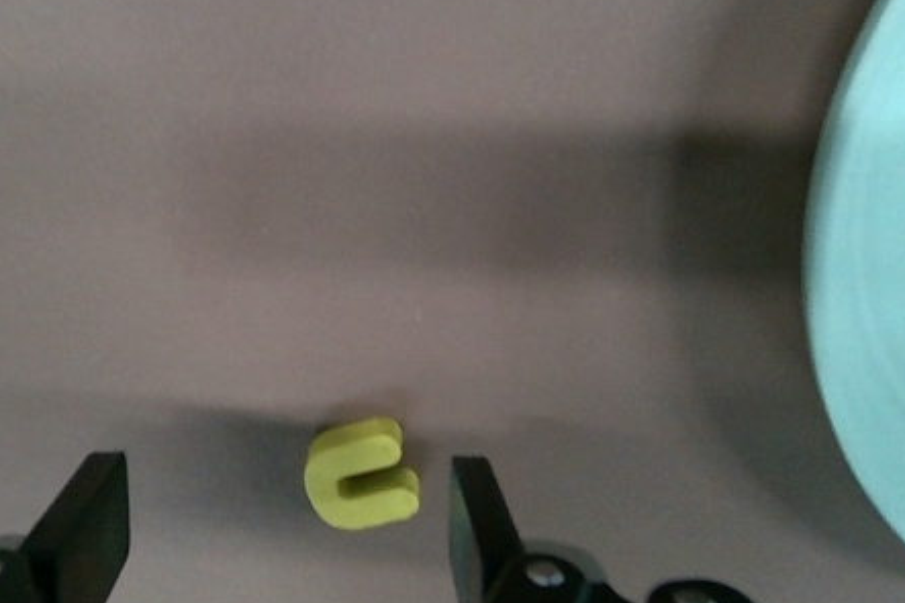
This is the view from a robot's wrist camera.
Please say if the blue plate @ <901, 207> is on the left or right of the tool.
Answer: right
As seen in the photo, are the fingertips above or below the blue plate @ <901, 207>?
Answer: below
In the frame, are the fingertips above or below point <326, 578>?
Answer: above
